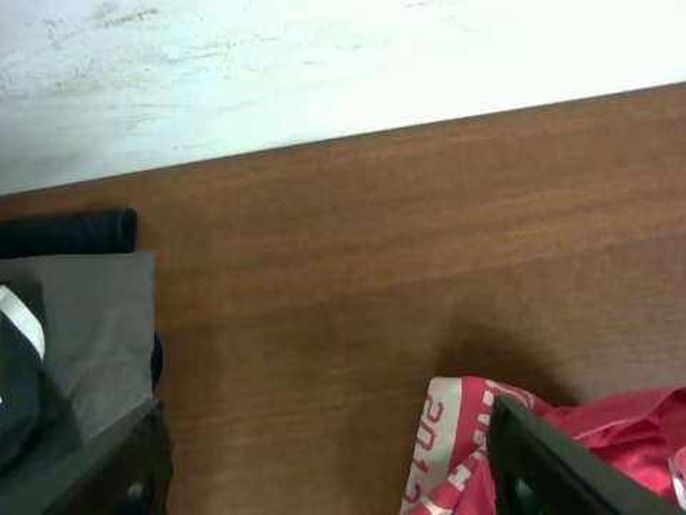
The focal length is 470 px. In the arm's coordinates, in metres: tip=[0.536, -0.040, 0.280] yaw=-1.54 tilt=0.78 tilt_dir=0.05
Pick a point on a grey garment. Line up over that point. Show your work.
Grey garment: pixel (97, 286)
Spot straight below the gripper: (334, 417)
Offset right in the picture ≈ -0.166 m
Offset up in the picture ≈ 0.084 m
Picture right, in the arm's axes = (cos(yaw), sin(yaw)) = (cos(-1.54), sin(-1.54)) = (0.031, -1.000)
Picture up, in the arm's axes = (-sin(yaw), cos(yaw)) = (1.000, 0.031)
Move = offset right × picture right + offset up × picture up = -0.166 × (0.031, -1.000) + 0.084 × (1.000, 0.031) = (0.079, 0.169) m
New position = tip + move = (0.536, -0.040) + (0.079, 0.169) = (0.615, 0.129) m
Distance to move = √(0.079² + 0.169²) = 0.187 m
Lined up before the move (within 0.02 m)? 0.187 ≥ 0.02, so no
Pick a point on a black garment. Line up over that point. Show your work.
Black garment: pixel (85, 233)
Spot straight below the gripper: (334, 417)
Offset right in the picture ≈ -0.214 m
Offset up in the picture ≈ 0.145 m
Picture right, in the arm's axes = (cos(yaw), sin(yaw)) = (cos(-1.54), sin(-1.54)) = (0.031, -1.000)
Picture up, in the arm's axes = (-sin(yaw), cos(yaw)) = (1.000, 0.031)
Move = offset right × picture right + offset up × picture up = -0.214 × (0.031, -1.000) + 0.145 × (1.000, 0.031) = (0.138, 0.218) m
New position = tip + move = (0.536, -0.040) + (0.138, 0.218) = (0.674, 0.178) m
Distance to move = √(0.138² + 0.218²) = 0.258 m
Lined up before the move (within 0.02 m)? 0.258 ≥ 0.02, so no
